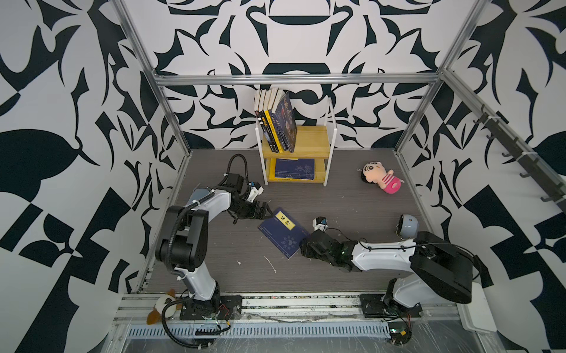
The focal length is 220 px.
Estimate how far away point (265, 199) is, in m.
1.073
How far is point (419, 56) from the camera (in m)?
0.911
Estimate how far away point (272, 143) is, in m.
0.900
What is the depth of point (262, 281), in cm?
81.8
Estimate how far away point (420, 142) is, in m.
1.104
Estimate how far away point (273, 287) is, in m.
0.805
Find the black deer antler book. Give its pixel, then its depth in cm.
(270, 133), 85.9 cm
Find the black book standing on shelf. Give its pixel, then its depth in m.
(258, 113), 0.798 m
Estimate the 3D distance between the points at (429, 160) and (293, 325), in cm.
90.1
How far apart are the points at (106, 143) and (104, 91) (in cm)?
16.7
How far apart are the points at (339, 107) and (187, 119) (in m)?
0.767
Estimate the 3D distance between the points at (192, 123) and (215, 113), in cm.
14.0
